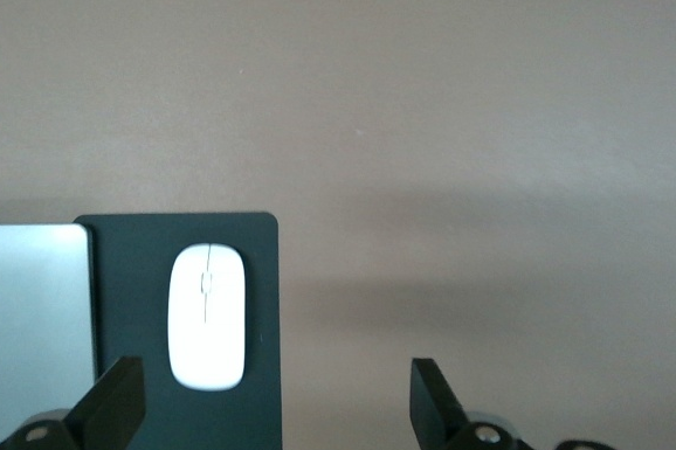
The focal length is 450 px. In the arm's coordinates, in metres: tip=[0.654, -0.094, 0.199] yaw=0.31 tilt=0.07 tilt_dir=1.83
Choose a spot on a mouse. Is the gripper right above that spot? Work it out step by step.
Mouse: at (206, 313)
Spot straight below the gripper: (292, 284)
Gap right in the image ≈ -0.066 m
Gap up in the image ≈ -0.018 m
Image right, in the arm's axes = (cos(yaw), sin(yaw)) = (cos(0.31), sin(0.31)) = (0.952, 0.305)
Image up, in the arm's axes = (-sin(yaw), cos(yaw)) = (-0.305, 0.952)
Move = gap right * image right + gap up * image up = -0.066 * (0.952, 0.305) + (-0.018) * (-0.305, 0.952) = (-0.057, -0.037) m
Goal = tip + move = (0.654, -0.094) + (-0.057, -0.037) = (0.597, -0.131) m
Distance to move = sqrt((-0.057)^2 + (-0.037)^2) = 0.068 m
Lined up (within 0.02 m)? 0.068 >= 0.02, so no
